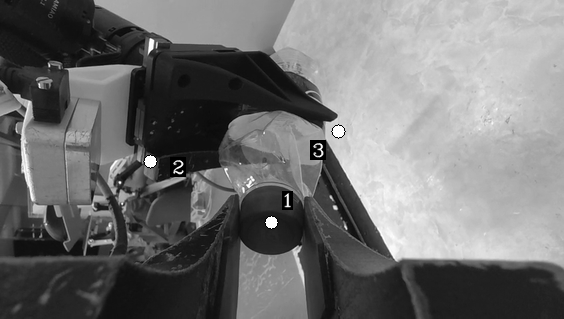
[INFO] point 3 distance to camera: 17 in
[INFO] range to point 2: 7 in
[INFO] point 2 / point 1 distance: 4 in
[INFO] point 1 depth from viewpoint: 5 in
